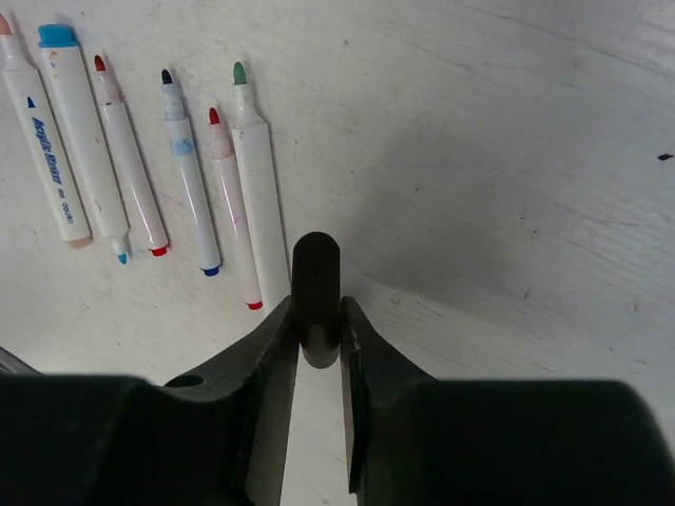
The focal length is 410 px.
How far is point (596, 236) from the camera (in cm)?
11.8
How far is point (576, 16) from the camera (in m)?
0.095
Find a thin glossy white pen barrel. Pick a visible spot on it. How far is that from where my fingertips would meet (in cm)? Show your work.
Where the fingertips would meet: at (320, 305), depth ~ 14.9 cm
Thin glossy white pen barrel: at (59, 46), depth ~ 15.8 cm
Forward = object depth - fingertip depth = 15.8 - 14.9 = 0.9 cm
Right of the fingertips ~ -10.2 cm
Down from the fingertips ~ -9.9 cm
Distance = sqrt(forward**2 + right**2 + down**2) = sqrt(0.9**2 + (-10.2)**2 + (-9.9)**2) = 14.2 cm
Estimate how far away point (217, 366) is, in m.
0.083
